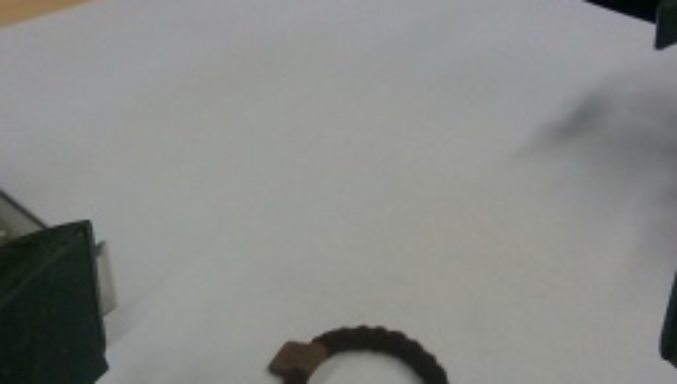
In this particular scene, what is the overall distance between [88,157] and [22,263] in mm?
230

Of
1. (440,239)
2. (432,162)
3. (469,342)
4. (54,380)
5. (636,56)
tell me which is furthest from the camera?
(636,56)

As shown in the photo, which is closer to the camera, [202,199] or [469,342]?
[469,342]

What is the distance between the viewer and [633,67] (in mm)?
435

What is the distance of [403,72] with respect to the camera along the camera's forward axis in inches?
15.30

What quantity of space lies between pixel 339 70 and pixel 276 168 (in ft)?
0.370

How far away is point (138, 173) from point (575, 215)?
22.0cm

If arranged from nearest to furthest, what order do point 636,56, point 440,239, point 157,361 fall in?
point 157,361, point 440,239, point 636,56

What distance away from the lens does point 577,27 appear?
0.481m

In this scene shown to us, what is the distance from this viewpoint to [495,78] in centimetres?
39.9

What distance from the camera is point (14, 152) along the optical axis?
0.282 meters

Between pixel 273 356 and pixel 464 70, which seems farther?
pixel 464 70

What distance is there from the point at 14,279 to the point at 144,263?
175 mm

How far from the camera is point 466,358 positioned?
0.220 meters

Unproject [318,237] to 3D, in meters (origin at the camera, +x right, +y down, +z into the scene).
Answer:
(-0.009, 0.021, 0.262)

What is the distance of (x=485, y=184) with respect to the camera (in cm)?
30.6

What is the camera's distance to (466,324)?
9.16 inches

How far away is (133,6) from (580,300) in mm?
353

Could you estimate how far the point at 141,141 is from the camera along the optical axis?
0.984 feet

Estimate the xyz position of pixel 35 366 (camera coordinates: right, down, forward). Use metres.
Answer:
(-0.038, 0.022, 0.070)

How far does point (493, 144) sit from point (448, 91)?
0.191 feet

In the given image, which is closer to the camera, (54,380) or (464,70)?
(54,380)

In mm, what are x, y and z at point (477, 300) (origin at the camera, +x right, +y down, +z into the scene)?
(59, 46, 243)
